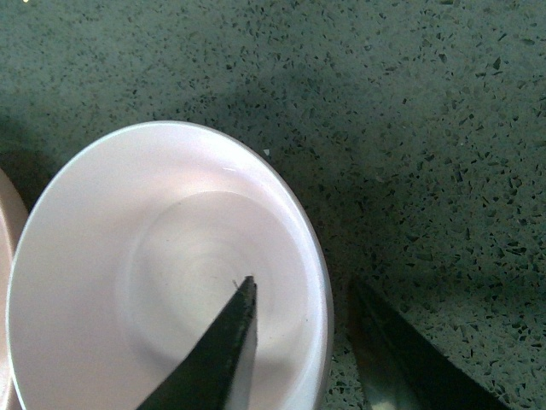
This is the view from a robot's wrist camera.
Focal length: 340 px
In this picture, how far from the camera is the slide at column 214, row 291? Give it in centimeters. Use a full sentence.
I don't see the slide anywhere in the frame.
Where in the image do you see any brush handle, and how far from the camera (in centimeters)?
I can't tell, because I don't see any brush handle.
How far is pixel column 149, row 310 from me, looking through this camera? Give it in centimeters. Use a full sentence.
The range from the camera to pixel column 149, row 310 is 14.8cm.
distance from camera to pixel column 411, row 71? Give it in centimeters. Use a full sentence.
Along the camera's viewing axis, pixel column 411, row 71 is 12.8cm out.
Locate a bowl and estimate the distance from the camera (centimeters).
column 129, row 257, 15.3cm
